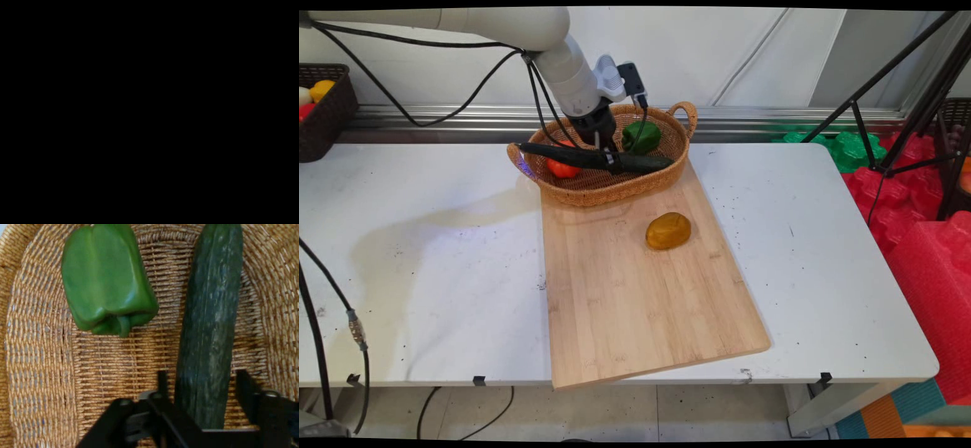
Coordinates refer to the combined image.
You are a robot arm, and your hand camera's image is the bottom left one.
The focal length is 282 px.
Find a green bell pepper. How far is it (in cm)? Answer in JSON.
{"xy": [105, 280], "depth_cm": 20.1}
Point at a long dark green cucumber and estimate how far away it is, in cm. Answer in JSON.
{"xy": [210, 317], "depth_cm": 19.7}
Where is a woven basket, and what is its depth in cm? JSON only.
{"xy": [46, 364], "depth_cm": 26.1}
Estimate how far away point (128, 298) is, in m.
0.20
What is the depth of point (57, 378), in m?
0.26
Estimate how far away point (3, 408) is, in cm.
23.2
